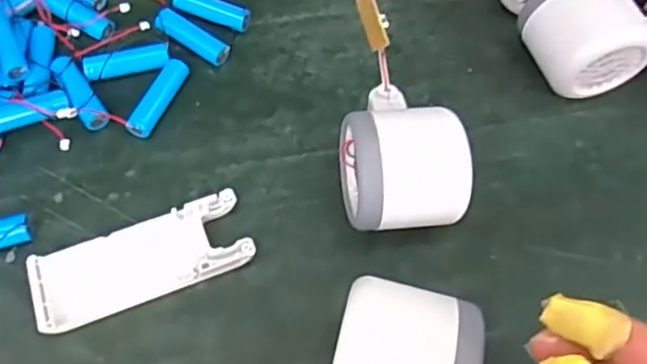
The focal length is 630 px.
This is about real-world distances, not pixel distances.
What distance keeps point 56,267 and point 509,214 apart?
23.5 cm

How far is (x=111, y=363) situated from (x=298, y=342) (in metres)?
0.09

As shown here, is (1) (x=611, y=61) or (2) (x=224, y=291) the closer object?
(2) (x=224, y=291)

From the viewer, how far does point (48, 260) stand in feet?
1.00

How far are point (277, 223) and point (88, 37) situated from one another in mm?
168

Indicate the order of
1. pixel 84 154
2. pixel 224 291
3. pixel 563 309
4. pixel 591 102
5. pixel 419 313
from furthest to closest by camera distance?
pixel 591 102 > pixel 84 154 > pixel 224 291 > pixel 419 313 > pixel 563 309

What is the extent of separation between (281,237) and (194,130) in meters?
0.08

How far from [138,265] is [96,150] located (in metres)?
0.08

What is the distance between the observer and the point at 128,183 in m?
0.34

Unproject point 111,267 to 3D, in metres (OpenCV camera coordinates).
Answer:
(-0.106, 0.042, 0.310)

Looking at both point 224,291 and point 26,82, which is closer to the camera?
point 224,291

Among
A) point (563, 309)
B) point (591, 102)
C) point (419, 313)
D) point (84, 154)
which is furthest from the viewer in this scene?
point (591, 102)

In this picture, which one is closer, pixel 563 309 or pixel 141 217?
pixel 563 309

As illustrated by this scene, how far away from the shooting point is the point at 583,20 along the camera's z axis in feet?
1.13

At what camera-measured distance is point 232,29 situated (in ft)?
1.26

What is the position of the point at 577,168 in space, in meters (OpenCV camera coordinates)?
(0.140, -0.008, 0.360)

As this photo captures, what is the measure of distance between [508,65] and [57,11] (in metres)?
0.28

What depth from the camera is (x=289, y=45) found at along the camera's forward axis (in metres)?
0.39

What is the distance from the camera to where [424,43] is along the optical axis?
0.40 meters

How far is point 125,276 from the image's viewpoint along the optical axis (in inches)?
12.16

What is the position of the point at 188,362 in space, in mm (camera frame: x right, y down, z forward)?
(-64, 84, 298)

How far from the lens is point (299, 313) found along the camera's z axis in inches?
12.27

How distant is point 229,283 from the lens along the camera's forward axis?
316mm
